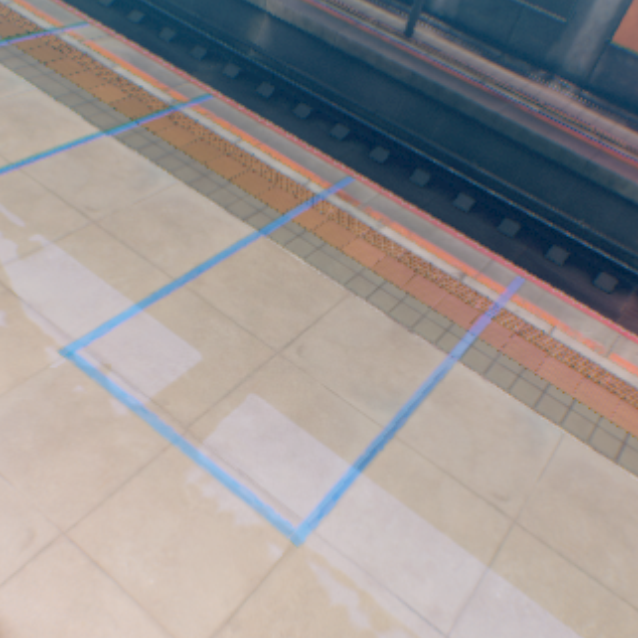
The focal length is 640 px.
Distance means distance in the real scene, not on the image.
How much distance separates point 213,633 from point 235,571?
1.77 ft

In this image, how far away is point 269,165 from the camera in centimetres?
997

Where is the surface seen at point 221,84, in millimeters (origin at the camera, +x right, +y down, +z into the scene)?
(-2159, -5063, 14253)

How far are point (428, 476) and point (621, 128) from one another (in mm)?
10978

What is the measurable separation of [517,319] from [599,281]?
4.19m

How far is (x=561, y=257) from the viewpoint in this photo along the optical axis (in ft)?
40.0

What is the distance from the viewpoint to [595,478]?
6.94 metres

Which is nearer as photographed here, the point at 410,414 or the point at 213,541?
the point at 213,541

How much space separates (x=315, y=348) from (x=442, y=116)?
8.49m

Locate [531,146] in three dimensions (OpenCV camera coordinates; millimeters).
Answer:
(4212, -3390, 13219)

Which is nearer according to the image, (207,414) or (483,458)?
(207,414)

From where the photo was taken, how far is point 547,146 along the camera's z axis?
13.0 metres

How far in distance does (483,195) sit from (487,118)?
1.75m

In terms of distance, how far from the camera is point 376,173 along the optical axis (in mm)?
13046

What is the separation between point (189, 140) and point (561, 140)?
7516 mm

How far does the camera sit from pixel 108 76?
10.8 m

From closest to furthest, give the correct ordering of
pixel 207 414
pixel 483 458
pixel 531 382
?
pixel 207 414
pixel 483 458
pixel 531 382

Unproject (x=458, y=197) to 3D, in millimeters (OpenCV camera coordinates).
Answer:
(2705, -2328, 12867)

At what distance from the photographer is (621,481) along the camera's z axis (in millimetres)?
6986

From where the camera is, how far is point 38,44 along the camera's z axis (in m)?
11.0

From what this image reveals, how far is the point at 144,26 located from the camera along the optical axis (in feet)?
50.6

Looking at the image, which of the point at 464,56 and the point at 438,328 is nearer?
the point at 438,328

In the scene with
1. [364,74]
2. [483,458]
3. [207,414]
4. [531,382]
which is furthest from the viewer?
[364,74]
